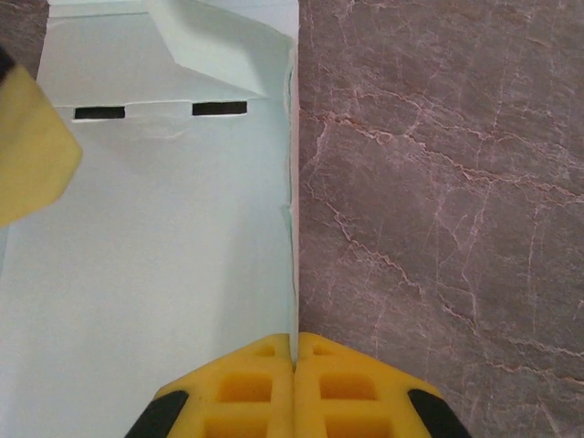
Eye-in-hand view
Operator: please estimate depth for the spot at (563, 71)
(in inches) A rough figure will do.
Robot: 6 in
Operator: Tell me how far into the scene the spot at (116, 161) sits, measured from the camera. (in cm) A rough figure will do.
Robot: 13 cm
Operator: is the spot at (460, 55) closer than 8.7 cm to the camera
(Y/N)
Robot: N
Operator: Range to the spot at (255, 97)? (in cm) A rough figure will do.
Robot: 14 cm
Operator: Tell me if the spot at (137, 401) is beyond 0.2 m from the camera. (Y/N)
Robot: N
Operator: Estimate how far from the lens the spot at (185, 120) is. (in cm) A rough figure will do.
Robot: 13 cm
